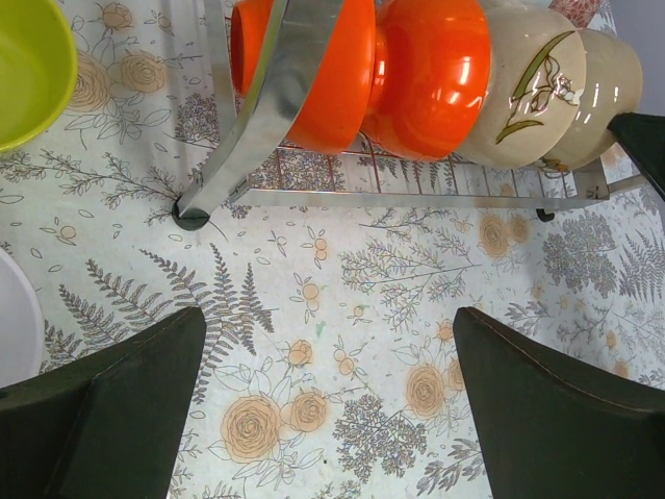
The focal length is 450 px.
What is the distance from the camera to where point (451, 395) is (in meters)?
0.370

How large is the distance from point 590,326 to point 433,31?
39.4 cm

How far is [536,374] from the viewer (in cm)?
8.9

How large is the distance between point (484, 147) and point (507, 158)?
2.1 cm

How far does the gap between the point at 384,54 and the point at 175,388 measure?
217 millimetres

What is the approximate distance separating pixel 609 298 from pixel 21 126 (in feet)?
1.912

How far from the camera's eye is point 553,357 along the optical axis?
3.80 inches

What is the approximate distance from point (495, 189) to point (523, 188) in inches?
1.80

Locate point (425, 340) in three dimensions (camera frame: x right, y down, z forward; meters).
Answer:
(0.077, 0.075, 0.368)

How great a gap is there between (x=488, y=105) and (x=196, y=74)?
0.200 m

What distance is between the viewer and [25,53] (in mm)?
244

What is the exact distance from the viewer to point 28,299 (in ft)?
0.635

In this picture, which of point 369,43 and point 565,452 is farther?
point 369,43

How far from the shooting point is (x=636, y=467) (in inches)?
2.36

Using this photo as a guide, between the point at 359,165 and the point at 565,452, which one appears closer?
the point at 565,452

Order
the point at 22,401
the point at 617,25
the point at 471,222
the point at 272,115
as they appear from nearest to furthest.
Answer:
the point at 22,401, the point at 272,115, the point at 471,222, the point at 617,25

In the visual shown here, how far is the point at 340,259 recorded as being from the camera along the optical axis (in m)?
0.341

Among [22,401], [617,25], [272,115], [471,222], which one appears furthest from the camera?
[617,25]

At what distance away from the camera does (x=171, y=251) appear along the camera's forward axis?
0.279m

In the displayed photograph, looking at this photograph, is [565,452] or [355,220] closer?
[565,452]

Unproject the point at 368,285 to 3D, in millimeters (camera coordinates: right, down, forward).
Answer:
(29, 29, 350)

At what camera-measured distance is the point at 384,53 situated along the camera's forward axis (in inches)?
10.21

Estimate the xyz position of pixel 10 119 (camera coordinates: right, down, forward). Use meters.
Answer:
(-0.172, -0.070, 0.240)
